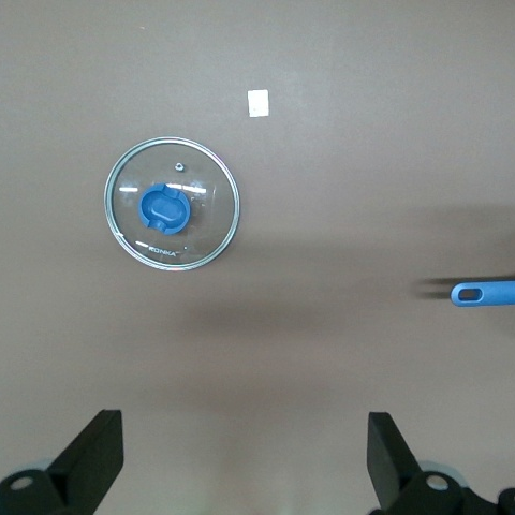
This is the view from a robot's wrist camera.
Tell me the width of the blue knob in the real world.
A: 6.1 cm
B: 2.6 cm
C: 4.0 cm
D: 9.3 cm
A: 6.1 cm
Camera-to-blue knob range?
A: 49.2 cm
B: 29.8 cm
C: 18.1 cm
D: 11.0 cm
A: 49.2 cm
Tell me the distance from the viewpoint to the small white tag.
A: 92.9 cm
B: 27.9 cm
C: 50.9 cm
C: 50.9 cm
